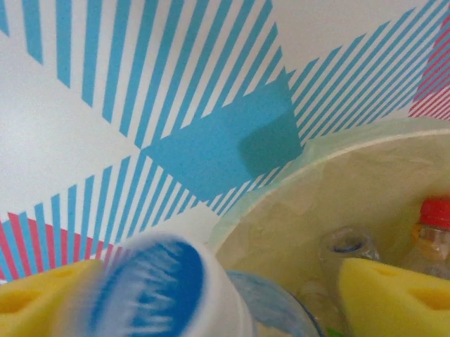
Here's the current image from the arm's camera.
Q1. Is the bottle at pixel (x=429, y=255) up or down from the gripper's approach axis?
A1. down

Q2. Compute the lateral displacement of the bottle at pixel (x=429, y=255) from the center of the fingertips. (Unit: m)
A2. 0.147 m right

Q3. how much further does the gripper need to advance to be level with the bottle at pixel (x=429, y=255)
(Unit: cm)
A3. around 7.9 cm

